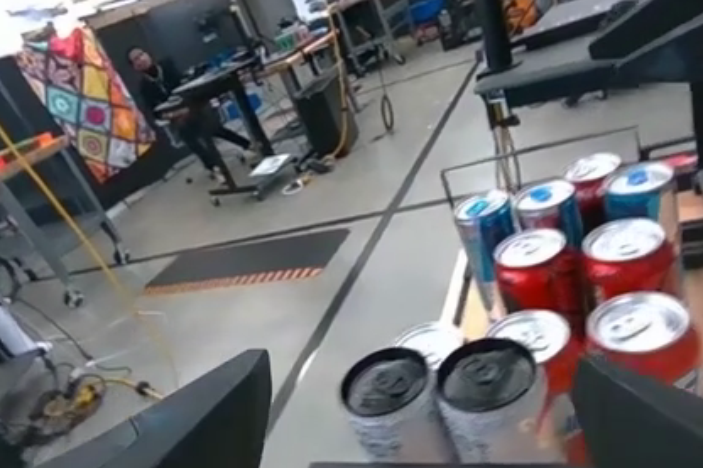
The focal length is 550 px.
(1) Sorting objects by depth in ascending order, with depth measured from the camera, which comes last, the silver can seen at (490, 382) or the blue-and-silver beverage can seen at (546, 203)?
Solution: The blue-and-silver beverage can
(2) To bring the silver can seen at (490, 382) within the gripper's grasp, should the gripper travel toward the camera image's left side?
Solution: No
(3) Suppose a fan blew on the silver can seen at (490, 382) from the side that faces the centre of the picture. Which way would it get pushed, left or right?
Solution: Right
